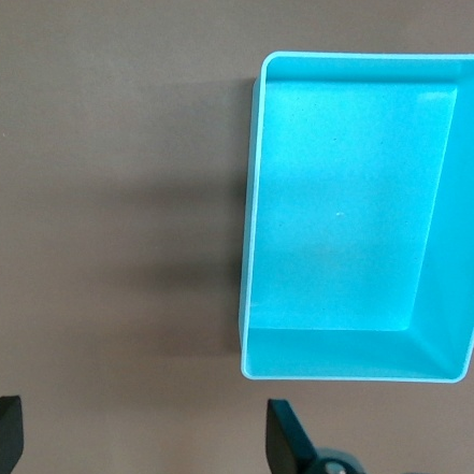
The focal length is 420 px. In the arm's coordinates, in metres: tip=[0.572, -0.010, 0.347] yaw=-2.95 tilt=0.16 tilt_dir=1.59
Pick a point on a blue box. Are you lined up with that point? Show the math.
Blue box: at (384, 154)
Spot straight below the gripper: (171, 229)
Offset right in the image ≈ 0.244 m
Offset up in the image ≈ 0.085 m
Image right, in the arm's axes = (cos(yaw), sin(yaw)) = (cos(-2.95), sin(-2.95)) = (-0.982, -0.190)
Image up, in the arm's axes = (-sin(yaw), cos(yaw)) = (0.190, -0.982)
Move = offset right · image right + offset up · image up = 0.244 · (-0.982, -0.190) + 0.085 · (0.190, -0.982) = (-0.223, -0.130) m
New position = tip + move = (0.572, -0.010) + (-0.223, -0.130) = (0.349, -0.140) m
Length of the move = √((-0.223)² + (-0.130)²) = 0.258 m
Lined up (within 0.02 m)? 0.258 ≥ 0.02, so no
